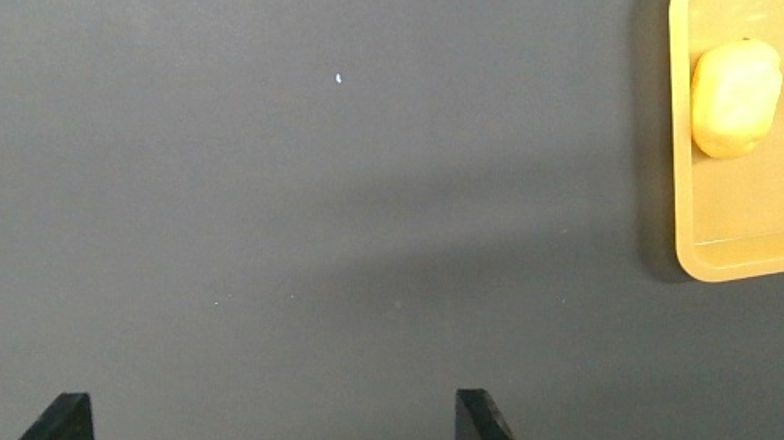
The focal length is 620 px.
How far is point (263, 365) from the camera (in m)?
0.56
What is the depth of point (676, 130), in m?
0.49
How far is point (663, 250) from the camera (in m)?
0.54
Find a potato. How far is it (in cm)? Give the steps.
Position in the image: (735, 96)
Opposite edges: (737, 40), (737, 157)
Size in the image = 157 - 40 = 117 px
Actual size ~ 9.0 cm
Depth = focal length * actual size / size in the image = 620 * 9.0 / 117 = 47.7 cm
